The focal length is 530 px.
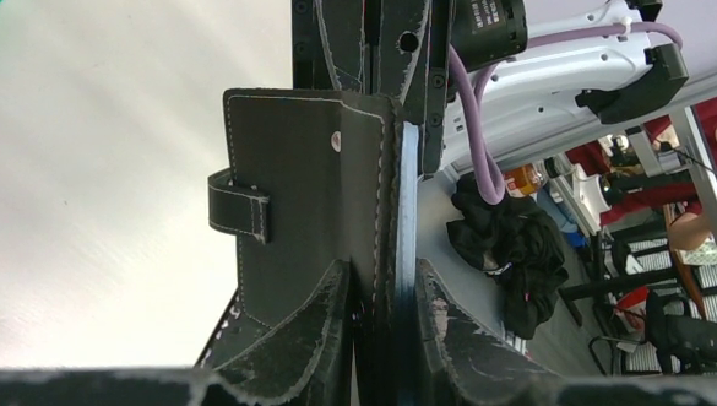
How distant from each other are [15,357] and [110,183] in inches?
6.20

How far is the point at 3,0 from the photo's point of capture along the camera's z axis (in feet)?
1.48

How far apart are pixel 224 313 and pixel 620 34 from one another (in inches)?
17.04

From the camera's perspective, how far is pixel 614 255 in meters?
4.58

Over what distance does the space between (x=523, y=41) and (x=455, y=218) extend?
656mm

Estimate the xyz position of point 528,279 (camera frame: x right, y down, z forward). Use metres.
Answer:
(0.320, 0.142, 0.976)

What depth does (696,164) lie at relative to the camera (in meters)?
0.99

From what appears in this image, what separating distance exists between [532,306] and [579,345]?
3.13 m

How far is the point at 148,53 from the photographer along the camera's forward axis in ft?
1.80

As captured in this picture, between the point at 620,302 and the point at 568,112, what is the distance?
4354mm

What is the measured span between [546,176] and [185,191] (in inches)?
27.30

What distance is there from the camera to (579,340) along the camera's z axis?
376.4cm

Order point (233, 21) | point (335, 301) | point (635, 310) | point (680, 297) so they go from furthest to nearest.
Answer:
1. point (635, 310)
2. point (680, 297)
3. point (233, 21)
4. point (335, 301)

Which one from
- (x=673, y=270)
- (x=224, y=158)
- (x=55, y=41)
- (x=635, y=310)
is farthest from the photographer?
(x=635, y=310)

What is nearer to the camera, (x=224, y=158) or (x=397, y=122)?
(x=397, y=122)

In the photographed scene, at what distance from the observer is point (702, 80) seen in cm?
76.4

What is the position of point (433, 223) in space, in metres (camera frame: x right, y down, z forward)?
(0.126, 0.035, 0.879)

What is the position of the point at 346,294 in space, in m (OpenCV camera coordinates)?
(-0.002, 0.018, 0.107)

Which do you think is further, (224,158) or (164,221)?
(224,158)

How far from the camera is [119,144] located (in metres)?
0.49

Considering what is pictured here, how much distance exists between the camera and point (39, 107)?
44.9cm

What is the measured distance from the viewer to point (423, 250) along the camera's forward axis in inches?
32.73

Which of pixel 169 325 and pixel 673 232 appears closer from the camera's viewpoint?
pixel 169 325
